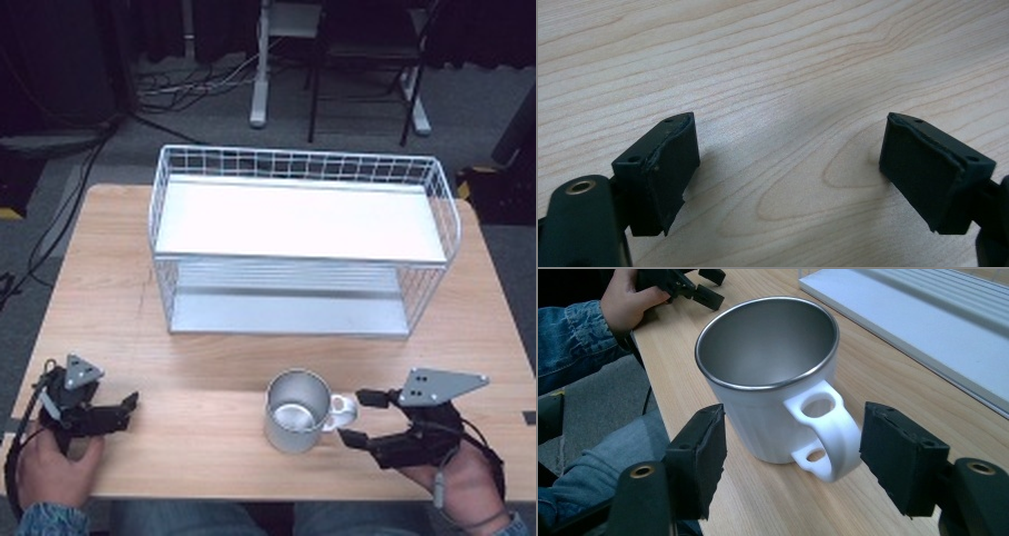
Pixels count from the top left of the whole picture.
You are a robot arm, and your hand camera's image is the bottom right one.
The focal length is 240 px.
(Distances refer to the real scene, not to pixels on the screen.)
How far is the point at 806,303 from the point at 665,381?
19.5 cm

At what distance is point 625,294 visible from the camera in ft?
1.094

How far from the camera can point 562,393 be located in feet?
4.279

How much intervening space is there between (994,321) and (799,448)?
245 millimetres

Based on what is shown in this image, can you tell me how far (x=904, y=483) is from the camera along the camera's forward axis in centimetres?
7.2

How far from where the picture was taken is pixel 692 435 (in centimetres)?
7.4

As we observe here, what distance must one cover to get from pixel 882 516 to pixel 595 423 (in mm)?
1351

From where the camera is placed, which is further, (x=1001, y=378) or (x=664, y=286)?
(x=664, y=286)

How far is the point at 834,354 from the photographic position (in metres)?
0.140

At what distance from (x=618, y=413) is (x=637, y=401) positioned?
0.099 metres

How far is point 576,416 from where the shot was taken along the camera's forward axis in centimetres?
119.4

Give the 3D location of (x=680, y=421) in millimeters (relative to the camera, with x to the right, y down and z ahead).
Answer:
(-93, 20, 243)

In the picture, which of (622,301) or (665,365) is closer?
(665,365)

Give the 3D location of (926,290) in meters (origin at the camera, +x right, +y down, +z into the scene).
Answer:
(0.187, -0.136, 0.292)

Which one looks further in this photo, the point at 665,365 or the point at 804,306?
the point at 665,365

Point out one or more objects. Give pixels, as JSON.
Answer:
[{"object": "mug", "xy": [771, 374]}]

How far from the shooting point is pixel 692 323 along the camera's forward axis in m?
0.351

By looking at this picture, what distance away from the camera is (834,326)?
148 millimetres
